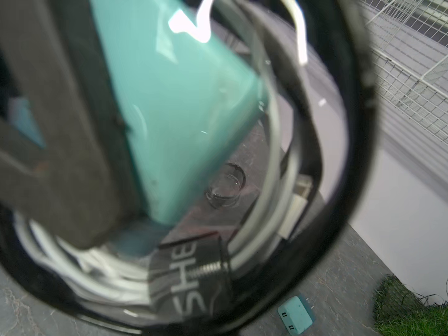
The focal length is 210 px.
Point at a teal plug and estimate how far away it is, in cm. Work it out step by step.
Position in the image: (295, 313)
Endpoints: (283, 323), (310, 307)
Size in the image = √((310 − 283)² + (323 − 307)²) = 31 px
Physical size ≈ 5.1 cm
Distance = focal length × physical size / size in the image = 210 × 5.1 / 31 = 34.5 cm
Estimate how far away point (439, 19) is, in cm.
36.8
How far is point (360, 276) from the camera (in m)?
0.458
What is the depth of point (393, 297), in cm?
43.8
